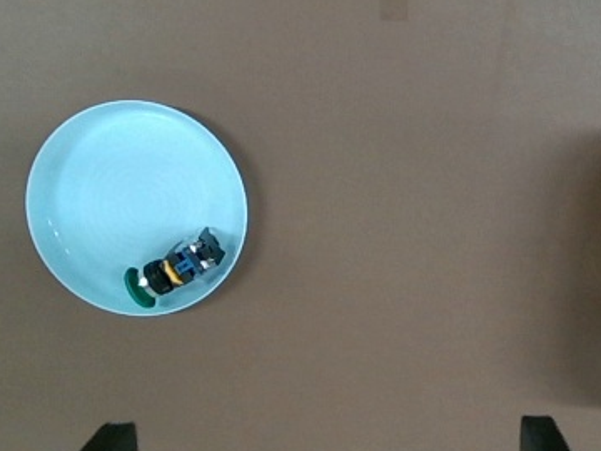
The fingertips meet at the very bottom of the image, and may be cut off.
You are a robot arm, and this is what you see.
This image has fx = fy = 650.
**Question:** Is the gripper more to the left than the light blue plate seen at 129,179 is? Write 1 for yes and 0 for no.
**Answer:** 0

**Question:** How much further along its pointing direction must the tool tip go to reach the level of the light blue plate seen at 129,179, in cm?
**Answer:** Something like 39.2 centimetres.

